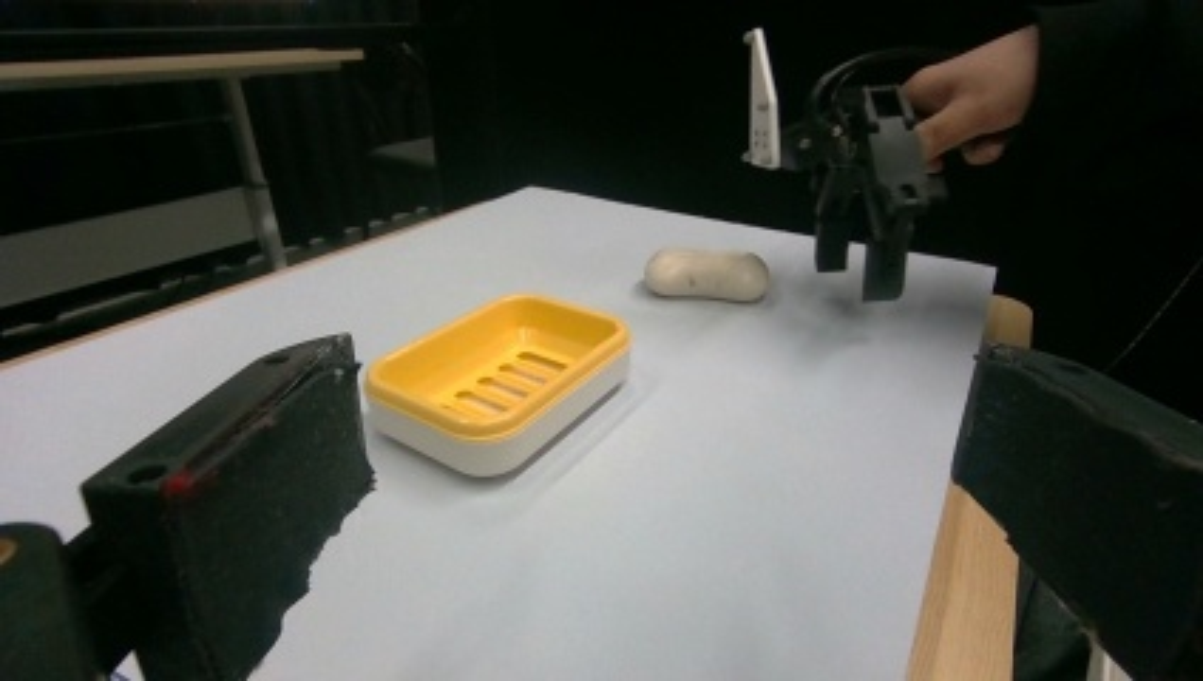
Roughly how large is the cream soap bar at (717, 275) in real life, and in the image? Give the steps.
Actual size ≈ 9.3 cm
Edges: (645, 271), (770, 278)
Size in pixels = √((770 − 645)² + (278 − 271)²) = 125 px
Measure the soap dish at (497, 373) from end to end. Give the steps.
Actual size ≈ 13.5 cm
Edges: (396, 439), (625, 325)
Size in pixels = √((625 − 396)² + (439 − 325)²) = 256 px
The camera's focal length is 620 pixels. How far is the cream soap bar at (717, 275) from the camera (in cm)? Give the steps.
Distance from the camera = focal length × actual size / size in pixels = 620 × 9.3 / 125 = 46.1 cm
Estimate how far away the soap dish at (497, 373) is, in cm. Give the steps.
Distance from the camera = focal length × actual size / size in pixels = 620 × 13.5 / 256 = 32.7 cm
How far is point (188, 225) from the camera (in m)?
1.692
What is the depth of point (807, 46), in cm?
78.5
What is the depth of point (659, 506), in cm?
27.4
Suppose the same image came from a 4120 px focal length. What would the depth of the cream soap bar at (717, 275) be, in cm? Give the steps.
Distance from the camera = focal length × actual size / size in pixels = 4120 × 9.3 / 125 = 306.5 cm
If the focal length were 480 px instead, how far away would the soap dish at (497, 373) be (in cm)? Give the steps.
Distance from the camera = focal length × actual size / size in pixels = 480 × 13.5 / 256 = 25.3 cm
